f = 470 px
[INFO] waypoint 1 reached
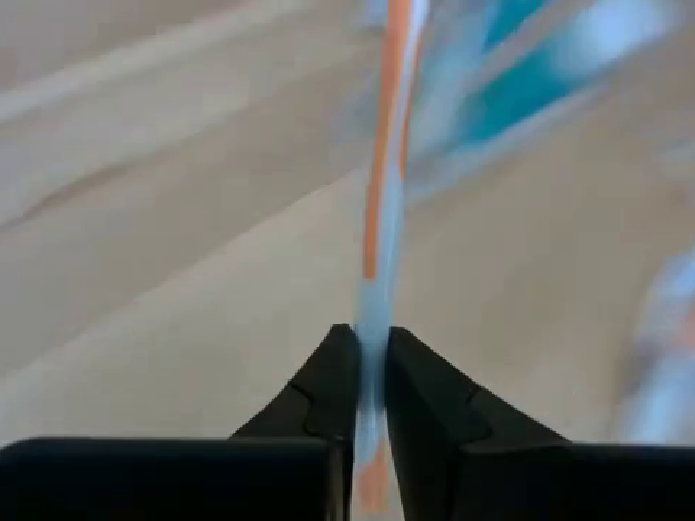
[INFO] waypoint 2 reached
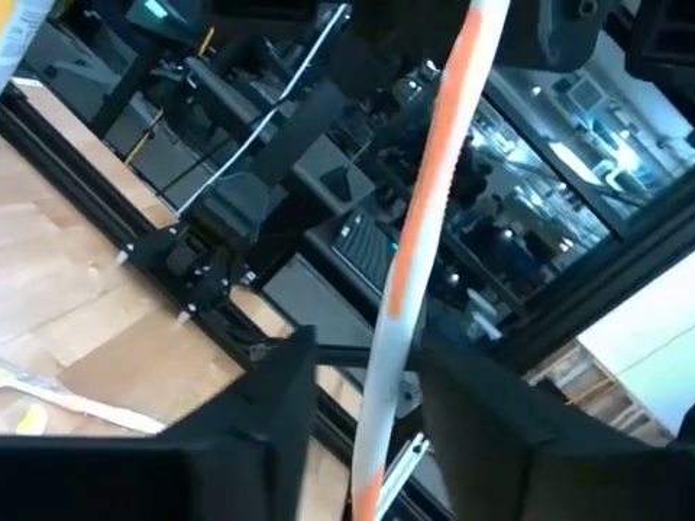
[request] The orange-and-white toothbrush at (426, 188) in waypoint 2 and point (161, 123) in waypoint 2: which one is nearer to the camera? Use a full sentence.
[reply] When the orange-and-white toothbrush at (426, 188) in waypoint 2 and point (161, 123) in waypoint 2 are compared by distance to the camera, the closer is the orange-and-white toothbrush at (426, 188) in waypoint 2.
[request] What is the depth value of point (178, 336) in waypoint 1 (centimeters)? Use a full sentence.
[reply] The depth of point (178, 336) in waypoint 1 is 18.7cm.
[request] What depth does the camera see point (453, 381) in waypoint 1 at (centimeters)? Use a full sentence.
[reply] From where the picture was taken, point (453, 381) in waypoint 1 is about 7.6cm away.
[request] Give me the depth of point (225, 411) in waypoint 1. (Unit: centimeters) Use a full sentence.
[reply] Relative to the camera, point (225, 411) in waypoint 1 sits at a depth of 19.0cm.
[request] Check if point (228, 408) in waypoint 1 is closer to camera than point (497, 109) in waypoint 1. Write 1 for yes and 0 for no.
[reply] 1
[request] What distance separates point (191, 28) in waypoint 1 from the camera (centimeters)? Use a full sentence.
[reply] Point (191, 28) in waypoint 1 appears at a camera distance of 20.7cm.
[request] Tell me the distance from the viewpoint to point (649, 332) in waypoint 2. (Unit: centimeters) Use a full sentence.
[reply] The range from the camera to point (649, 332) in waypoint 2 is 295.3cm.
